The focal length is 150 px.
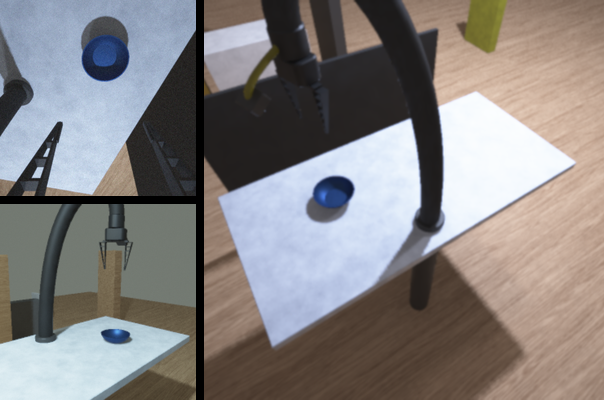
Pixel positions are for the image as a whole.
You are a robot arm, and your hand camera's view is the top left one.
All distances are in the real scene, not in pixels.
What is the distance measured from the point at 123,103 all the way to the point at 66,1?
1.120 feet

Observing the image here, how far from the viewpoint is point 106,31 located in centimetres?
38.3

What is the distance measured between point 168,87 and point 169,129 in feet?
0.873

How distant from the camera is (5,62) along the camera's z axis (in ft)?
1.379

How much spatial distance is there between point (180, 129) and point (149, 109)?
1.081 ft

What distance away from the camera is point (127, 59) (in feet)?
1.283

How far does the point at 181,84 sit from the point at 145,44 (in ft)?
1.780

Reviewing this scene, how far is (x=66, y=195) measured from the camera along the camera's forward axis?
2.228 metres

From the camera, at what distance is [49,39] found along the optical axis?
1.278ft

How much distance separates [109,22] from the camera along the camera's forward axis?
372 millimetres

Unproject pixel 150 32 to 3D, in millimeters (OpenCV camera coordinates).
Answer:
(140, -174, 388)

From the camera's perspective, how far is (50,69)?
1.430ft

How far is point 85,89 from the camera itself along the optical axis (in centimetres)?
47.5

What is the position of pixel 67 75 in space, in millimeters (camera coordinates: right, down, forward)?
(-96, -70, 448)

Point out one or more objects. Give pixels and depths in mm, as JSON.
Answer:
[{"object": "bowl", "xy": [105, 58], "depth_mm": 417}]
